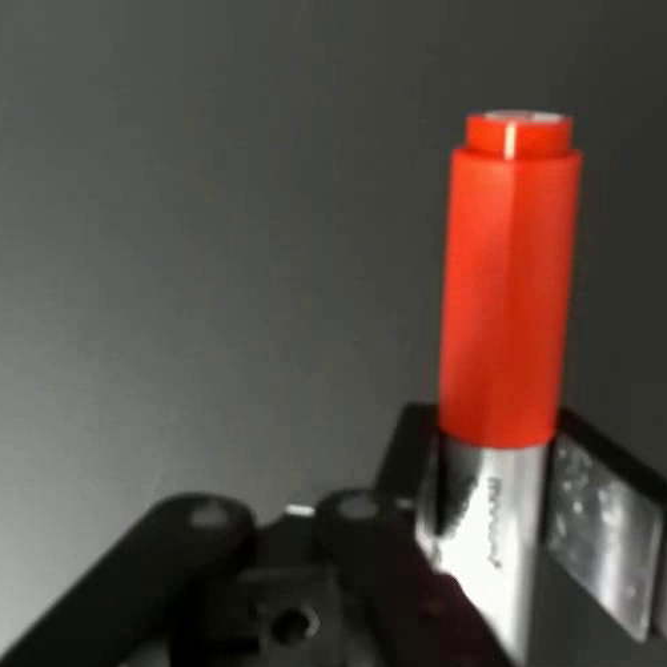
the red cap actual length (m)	0.050
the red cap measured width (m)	0.019
